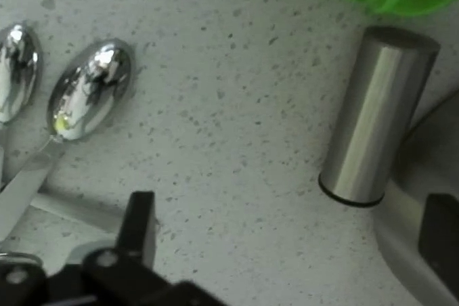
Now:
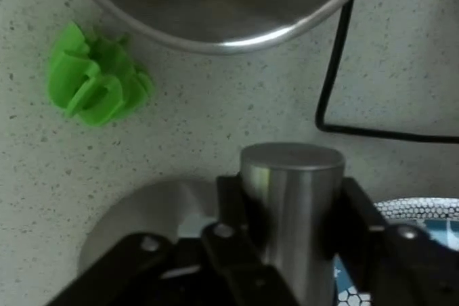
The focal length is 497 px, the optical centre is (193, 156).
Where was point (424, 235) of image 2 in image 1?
on the gripper
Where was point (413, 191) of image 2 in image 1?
out of view
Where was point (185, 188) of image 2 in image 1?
out of view
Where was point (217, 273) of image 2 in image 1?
on the gripper
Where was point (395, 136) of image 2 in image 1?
out of view
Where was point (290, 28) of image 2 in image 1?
out of view
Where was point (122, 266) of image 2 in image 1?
on the gripper
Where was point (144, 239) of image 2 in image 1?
on the gripper
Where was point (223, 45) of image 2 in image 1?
out of view
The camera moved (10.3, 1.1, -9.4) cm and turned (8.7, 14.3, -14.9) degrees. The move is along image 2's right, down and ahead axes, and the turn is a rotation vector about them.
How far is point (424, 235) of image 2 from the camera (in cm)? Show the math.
Match in image 1: it moves with the camera, so can't triangulate
Estimated depth ≈ 12.7 cm
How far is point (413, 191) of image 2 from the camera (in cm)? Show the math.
Match in image 1: out of view, so can't triangulate
Estimated depth ≈ 48.7 cm
